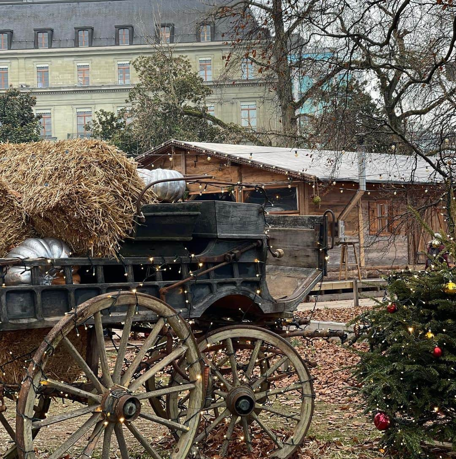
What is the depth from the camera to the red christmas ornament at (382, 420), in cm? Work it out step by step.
Edge pixels: (381, 412), (381, 431)
Actual size across the line of sight ≈ 15.0 cm
Apparent size = 431 - 412 = 19 px
Focal length ≈ 610 px
Distance = focal length · actual size / apparent size = 610 · 15.0 / 19 = 481.6 cm
